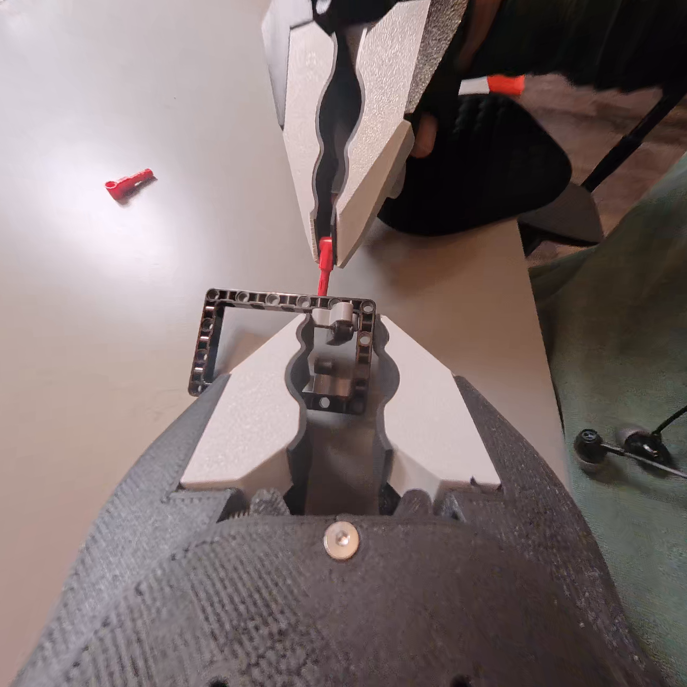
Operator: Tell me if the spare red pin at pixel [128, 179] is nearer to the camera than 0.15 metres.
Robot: nope
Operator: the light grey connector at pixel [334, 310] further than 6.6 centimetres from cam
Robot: yep
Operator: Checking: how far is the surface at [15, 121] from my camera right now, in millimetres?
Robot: It's roughly 210 millimetres from the lens.
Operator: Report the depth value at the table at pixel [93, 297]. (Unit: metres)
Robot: The camera is 0.165 metres from the table at pixel [93, 297].
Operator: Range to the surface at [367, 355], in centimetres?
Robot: It's about 13.8 centimetres away.
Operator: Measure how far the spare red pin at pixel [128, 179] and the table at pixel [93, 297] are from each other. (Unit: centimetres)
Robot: About 8.7 centimetres.
